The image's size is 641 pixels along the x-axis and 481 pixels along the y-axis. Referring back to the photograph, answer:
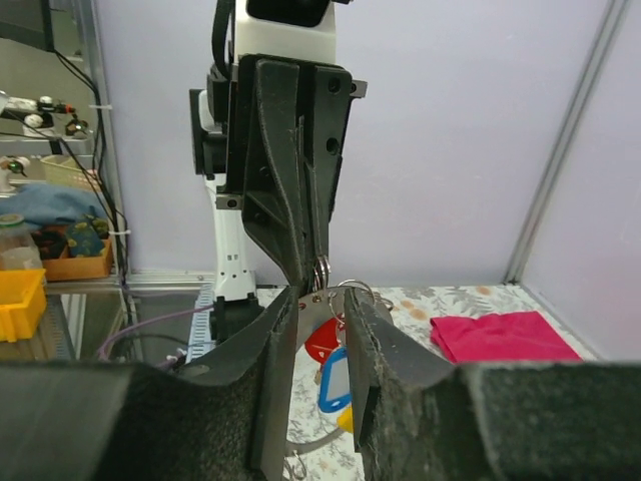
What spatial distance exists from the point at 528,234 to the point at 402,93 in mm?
530

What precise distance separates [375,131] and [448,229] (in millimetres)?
335

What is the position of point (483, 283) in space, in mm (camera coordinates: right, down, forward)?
(457, 109, 1123)

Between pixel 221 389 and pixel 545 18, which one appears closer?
pixel 221 389

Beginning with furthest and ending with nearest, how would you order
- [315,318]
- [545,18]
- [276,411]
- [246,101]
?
[545,18]
[246,101]
[315,318]
[276,411]

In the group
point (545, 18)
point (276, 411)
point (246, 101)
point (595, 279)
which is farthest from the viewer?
point (595, 279)

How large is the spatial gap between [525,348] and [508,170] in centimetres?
43.7

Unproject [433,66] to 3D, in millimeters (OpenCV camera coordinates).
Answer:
(229, -374, 816)

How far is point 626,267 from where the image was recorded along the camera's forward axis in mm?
796

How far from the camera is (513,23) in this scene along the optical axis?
80.1 centimetres

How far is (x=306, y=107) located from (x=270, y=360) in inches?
6.58

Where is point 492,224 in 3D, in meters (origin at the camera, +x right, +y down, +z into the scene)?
(0.445, -0.053, 1.035)

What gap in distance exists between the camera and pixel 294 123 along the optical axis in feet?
0.688

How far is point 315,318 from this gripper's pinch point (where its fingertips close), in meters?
0.042

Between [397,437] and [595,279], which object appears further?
[595,279]

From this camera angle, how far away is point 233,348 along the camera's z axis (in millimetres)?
87

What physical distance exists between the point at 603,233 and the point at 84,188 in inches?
51.07

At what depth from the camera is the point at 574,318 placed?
92.0 centimetres

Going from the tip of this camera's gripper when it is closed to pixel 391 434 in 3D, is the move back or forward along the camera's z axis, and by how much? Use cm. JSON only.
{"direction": "back", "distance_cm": 9.1}

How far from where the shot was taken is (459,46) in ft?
2.642

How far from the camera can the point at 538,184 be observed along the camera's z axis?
100.2 centimetres

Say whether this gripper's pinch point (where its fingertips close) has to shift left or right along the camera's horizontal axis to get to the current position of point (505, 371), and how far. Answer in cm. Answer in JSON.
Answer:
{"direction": "right", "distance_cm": 1.6}

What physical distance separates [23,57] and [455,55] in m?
2.091

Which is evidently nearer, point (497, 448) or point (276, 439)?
point (497, 448)

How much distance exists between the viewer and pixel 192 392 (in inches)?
1.64

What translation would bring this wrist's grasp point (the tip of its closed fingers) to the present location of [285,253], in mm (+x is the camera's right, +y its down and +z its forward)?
(-20, -14, 62)

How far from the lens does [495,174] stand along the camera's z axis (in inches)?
38.01
